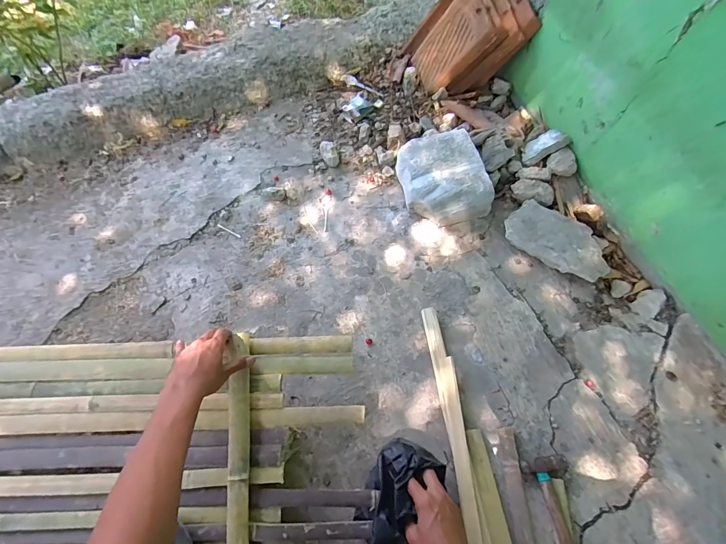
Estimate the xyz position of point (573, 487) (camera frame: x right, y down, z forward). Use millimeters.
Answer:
(377, 387, 662)

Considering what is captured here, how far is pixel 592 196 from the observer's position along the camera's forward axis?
0.958 meters

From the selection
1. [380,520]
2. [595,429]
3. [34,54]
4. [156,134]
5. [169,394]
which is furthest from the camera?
[34,54]

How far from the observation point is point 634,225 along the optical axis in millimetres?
864

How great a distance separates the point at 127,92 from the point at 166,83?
0.369ft

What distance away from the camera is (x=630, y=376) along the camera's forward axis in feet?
2.442

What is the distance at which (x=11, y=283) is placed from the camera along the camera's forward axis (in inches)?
35.55

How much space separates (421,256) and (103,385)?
70.4 centimetres

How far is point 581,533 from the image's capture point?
0.628 m

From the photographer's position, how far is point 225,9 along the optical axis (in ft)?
7.643

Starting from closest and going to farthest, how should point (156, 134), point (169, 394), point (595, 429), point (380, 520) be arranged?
point (169, 394), point (380, 520), point (595, 429), point (156, 134)

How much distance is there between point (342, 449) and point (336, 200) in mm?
626

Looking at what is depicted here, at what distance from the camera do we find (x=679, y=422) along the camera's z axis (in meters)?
0.692

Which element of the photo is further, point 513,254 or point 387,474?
point 513,254

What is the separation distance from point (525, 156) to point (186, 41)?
2069 mm

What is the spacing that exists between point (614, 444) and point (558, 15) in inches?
39.48

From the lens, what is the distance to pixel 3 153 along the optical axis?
1.039 meters

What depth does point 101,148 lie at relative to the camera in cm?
109.8

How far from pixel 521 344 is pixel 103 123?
1.294 m

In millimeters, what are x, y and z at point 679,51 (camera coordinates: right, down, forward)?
(584, -408, 682)

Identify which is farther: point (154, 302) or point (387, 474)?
point (154, 302)

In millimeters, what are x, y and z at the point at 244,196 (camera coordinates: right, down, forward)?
(-327, -207, 1017)

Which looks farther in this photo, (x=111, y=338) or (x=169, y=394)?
(x=111, y=338)
